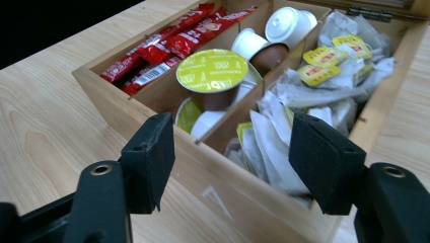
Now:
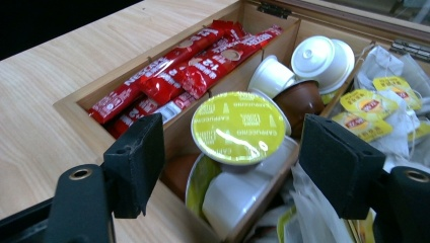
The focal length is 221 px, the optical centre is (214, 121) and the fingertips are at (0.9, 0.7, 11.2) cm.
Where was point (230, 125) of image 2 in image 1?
[205, 69]
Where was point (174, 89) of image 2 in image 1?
[166, 54]
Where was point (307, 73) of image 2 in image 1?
[277, 38]
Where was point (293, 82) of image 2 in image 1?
[265, 46]
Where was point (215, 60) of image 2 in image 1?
[197, 30]
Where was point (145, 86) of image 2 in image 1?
[142, 54]
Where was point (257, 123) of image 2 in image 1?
[226, 66]
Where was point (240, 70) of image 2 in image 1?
[219, 38]
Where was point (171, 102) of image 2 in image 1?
[163, 63]
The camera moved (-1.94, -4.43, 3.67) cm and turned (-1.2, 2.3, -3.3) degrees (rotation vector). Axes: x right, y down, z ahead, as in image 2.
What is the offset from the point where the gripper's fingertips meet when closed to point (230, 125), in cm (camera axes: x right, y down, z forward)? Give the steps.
Match in image 1: (205, 69)
Lens distortion: small
With the camera's turn undone = (205, 69) rotated by (1.2, -2.3, 3.3) degrees = (199, 63)
Disparity in y = 63 - 125 = -62 px
Pixels from centre = 63 - 121 = -58 px
Depth = (focal length * move down - pixels from centre * move ahead) / disparity = (221 * (-4.43) - (-58) * 3.67) / (-62) = (-979.03 - (-212.86)) / (-62) = -766.17 / (-62) = 12.4 cm
Right of the camera = (x - centre x) * depth / focal length = (230 - 214) * 12.4 / 221 = 0.9 cm
Down from the camera = (y - centre y) * depth / focal length = (125 - 121) * 12.4 / 221 = 0.2 cm
From the fingertips = (right, down, depth) - fingertips = (0.9, 0.2, 12.4) - (0.9, 0.7, 11.2) = (0.0, -0.5, 1.2) cm
Would the fingertips close on that exact spot? maybe
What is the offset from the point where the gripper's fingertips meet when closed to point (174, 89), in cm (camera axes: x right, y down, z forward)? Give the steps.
Match in image 1: (166, 54)
Lens distortion: small
With the camera's turn undone = (166, 54) rotated by (1.2, -2.3, 3.3) degrees = (160, 45)
Disparity in y = 45 - 89 = -44 px
Pixels from centre = 45 - 121 = -76 px
Depth = (focal length * move down - pixels from centre * move ahead) / disparity = (221 * (-4.43) - (-76) * 3.67) / (-44) = (-979.03 - (-278.92)) / (-44) = -700.11 / (-44) = 15.9 cm
Right of the camera = (x - centre x) * depth / focal length = (174 - 214) * 15.9 / 221 = -2.9 cm
Down from the camera = (y - centre y) * depth / focal length = (89 - 121) * 15.9 / 221 = -2.3 cm
From the fingertips = (right, down, depth) - fingertips = (-2.9, -2.3, 15.9) - (0.9, 0.7, 11.2) = (-3.8, -3.0, 4.7) cm
Would the fingertips close on that exact spot? no
